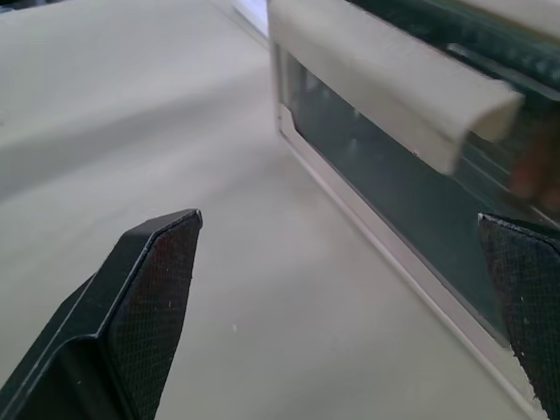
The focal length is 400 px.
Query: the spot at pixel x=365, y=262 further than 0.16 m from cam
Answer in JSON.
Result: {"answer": true}
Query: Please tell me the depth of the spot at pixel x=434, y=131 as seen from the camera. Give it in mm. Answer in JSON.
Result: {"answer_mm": 146}
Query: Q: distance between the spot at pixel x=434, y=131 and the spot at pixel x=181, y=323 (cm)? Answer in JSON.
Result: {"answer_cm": 11.3}
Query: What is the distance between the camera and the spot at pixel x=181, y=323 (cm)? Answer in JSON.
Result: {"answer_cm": 8.7}
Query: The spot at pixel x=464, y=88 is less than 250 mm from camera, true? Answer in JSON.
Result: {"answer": true}
